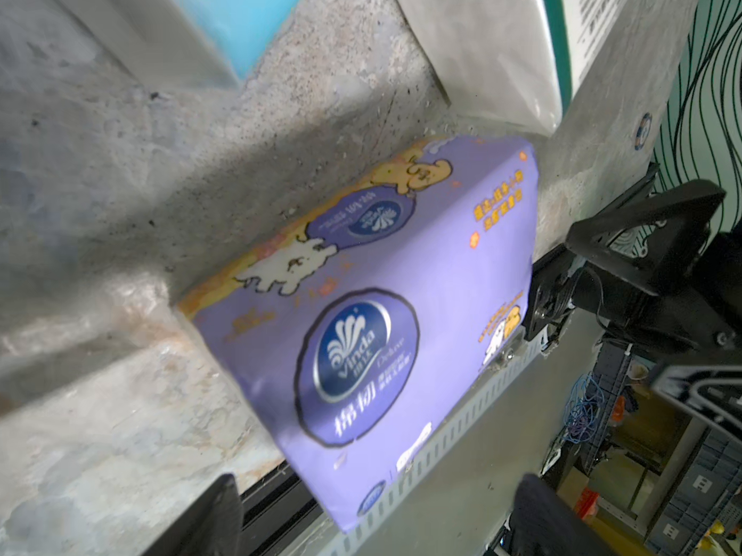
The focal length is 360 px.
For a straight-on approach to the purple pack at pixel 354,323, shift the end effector 0.7 cm to the left and 3.2 cm up.
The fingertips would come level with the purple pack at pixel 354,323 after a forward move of 2.4 cm.
